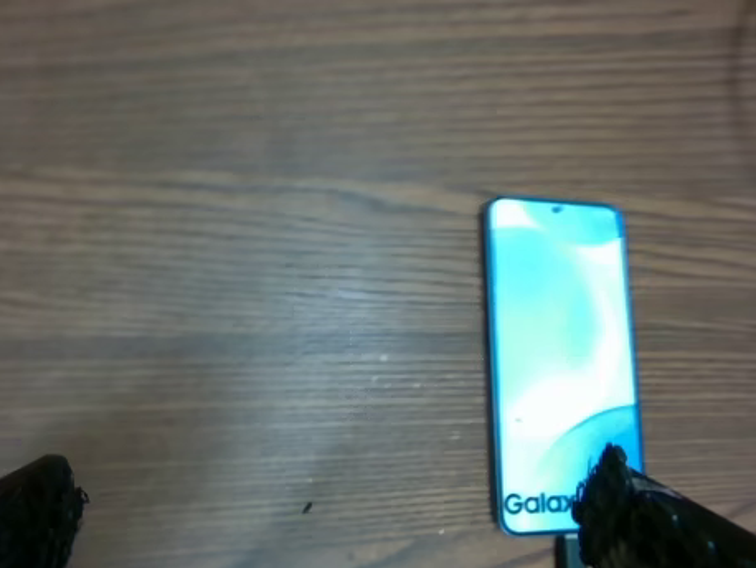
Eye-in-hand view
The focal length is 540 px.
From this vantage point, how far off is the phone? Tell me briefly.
Maybe 0.263 meters.

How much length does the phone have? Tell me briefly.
It comes to about 0.156 meters.

